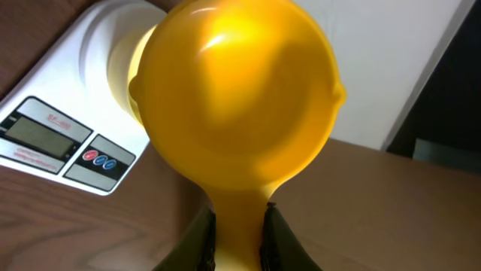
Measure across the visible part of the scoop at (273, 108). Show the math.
Actual size ≈ 6.3 cm
Edge pixels: (168, 162), (339, 76)
Size in pixels = √((339 − 168)² + (162 − 76)²) = 191 px
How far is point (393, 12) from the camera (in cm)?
45.8
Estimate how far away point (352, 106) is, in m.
0.769
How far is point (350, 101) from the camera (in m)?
0.749
